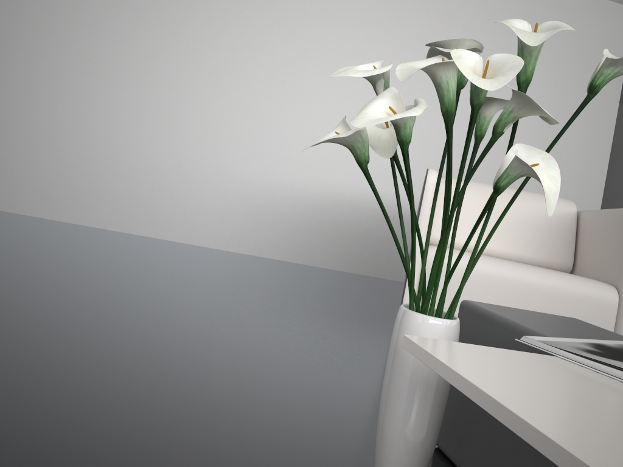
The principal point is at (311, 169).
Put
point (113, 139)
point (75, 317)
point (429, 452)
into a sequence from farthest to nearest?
point (113, 139)
point (75, 317)
point (429, 452)

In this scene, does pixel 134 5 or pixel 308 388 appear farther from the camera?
pixel 134 5

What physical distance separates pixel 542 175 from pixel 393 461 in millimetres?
521

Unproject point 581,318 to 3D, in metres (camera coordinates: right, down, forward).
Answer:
(0.90, 0.50, 1.79)

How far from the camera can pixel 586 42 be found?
4.25 meters

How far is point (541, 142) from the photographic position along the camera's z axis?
4156 millimetres

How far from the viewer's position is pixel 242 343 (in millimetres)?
1592

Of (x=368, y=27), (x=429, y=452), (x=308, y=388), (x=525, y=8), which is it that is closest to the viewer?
(x=429, y=452)

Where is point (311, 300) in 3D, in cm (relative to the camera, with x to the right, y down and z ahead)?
(0, 61, 248)

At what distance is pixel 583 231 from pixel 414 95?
6.08ft

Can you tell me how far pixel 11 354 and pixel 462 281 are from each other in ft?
3.18

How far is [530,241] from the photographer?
2.39 metres

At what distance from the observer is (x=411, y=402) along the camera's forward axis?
869 millimetres

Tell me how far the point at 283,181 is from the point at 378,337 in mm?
1845

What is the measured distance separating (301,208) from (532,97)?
6.58 feet

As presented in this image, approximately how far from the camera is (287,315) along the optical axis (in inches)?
81.4

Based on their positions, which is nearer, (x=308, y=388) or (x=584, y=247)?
(x=308, y=388)

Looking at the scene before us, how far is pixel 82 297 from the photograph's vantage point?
5.69ft

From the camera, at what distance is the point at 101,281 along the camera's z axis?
2.01 meters

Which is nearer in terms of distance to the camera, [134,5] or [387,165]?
[134,5]

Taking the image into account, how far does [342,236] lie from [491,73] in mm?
3181

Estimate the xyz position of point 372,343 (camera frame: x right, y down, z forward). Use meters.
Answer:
(0.22, 0.62, 1.91)

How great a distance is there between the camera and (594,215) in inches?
87.7
